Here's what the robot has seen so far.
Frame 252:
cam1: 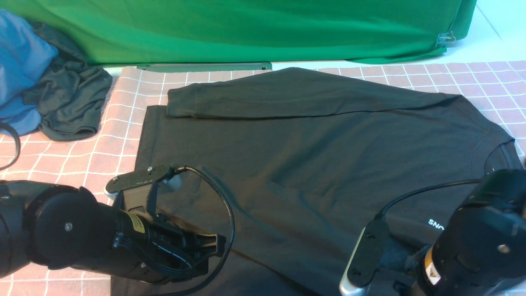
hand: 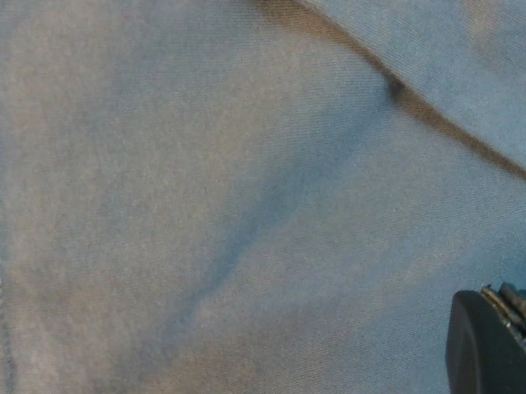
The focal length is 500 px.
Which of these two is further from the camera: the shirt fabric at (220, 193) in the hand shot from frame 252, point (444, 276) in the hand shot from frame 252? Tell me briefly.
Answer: That would be point (444, 276) in the hand shot from frame 252.
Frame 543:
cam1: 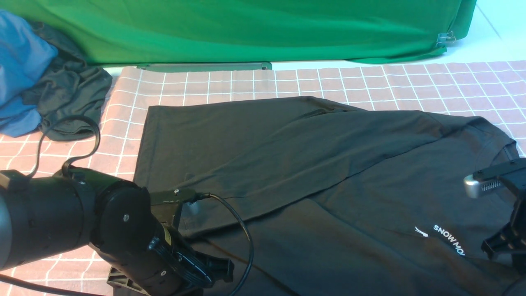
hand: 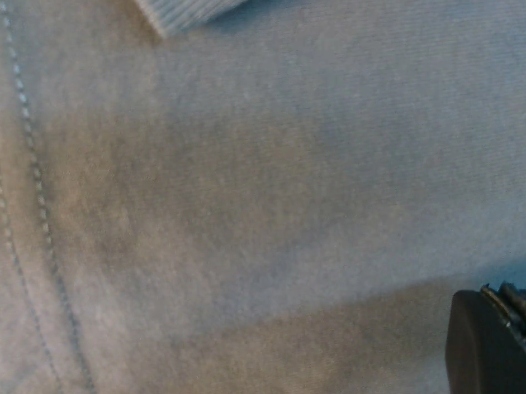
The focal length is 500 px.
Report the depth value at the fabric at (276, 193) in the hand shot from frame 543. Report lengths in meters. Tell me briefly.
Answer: 0.112 m or so.
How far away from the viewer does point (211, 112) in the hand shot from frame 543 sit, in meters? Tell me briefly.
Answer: About 0.105 m from the camera.
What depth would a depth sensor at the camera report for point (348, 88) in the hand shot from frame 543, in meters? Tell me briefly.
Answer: Somewhere near 0.107 m.
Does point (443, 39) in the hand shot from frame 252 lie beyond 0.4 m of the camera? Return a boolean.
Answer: False
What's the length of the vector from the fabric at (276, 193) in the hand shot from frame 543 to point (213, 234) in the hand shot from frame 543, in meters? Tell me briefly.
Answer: Around 0.017 m.
